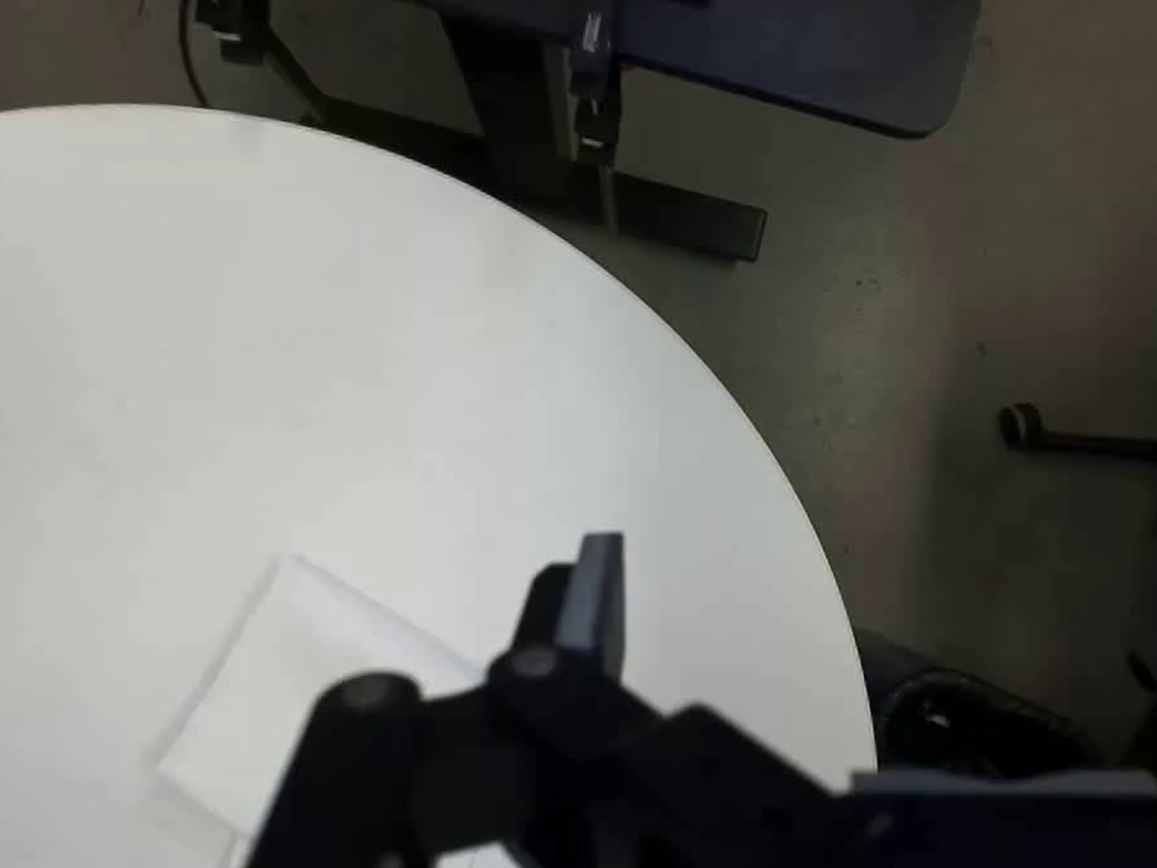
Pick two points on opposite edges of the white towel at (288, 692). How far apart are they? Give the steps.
Actual size ≈ 17.1 cm
Opposite edges: (174, 785), (390, 611)
Size in the image = √((390 − 174)² + (785 − 611)²) = 277 px
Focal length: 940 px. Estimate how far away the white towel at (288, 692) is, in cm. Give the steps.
Distance = focal length × actual size ÷ size in the image = 940 × 17.1 ÷ 277 = 58.0 cm
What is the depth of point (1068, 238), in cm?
133.7
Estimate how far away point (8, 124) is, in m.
0.557
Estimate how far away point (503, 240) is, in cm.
57.7
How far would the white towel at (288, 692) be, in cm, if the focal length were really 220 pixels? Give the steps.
Distance = focal length × actual size ÷ size in the image = 220 × 17.1 ÷ 277 = 13.6 cm
